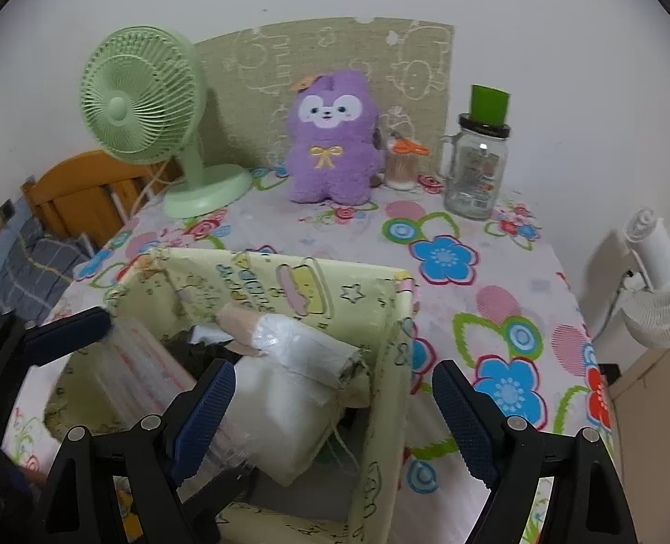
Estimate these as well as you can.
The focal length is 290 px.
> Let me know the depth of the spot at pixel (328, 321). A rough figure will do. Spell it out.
seven inches
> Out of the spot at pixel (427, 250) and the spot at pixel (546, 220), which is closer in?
the spot at pixel (427, 250)
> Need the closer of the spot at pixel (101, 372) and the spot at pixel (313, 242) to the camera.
the spot at pixel (101, 372)
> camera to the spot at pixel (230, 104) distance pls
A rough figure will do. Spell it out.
eighteen inches
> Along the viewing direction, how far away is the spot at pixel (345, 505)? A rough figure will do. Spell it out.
six inches
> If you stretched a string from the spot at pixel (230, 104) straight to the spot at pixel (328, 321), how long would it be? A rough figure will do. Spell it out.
nineteen inches
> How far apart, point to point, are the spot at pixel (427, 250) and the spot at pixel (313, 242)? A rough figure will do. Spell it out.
five inches
